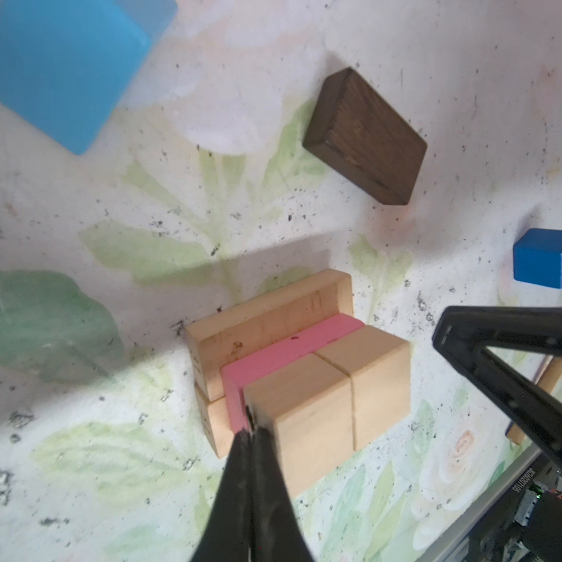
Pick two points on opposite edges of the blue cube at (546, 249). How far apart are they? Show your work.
True size ≈ 4.1 cm
Edge pixels: (543, 285), (548, 229)
Size in the image = √((548 - 543)² + (285 - 229)²) = 56 px
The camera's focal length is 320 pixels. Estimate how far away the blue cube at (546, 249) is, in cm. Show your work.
Distance = focal length × true size / size in the image = 320 × 4.1 / 56 = 23.4 cm
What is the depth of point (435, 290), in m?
0.204
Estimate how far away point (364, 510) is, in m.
0.209
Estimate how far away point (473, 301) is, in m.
0.231
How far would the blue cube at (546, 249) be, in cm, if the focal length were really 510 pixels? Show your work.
Distance = focal length × true size / size in the image = 510 × 4.1 / 56 = 37.3 cm
